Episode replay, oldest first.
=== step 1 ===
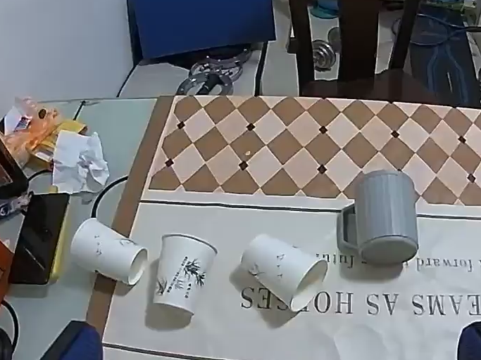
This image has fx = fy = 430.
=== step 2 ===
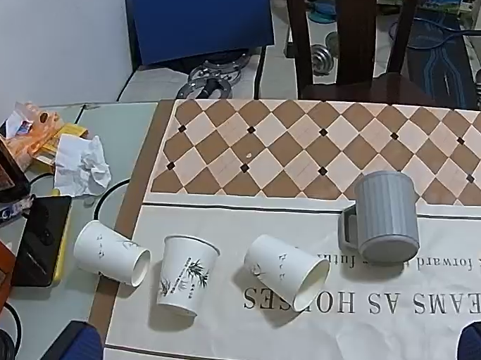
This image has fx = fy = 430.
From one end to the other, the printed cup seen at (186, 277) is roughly 92 mm.
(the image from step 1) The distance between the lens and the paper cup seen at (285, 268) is 495 mm.
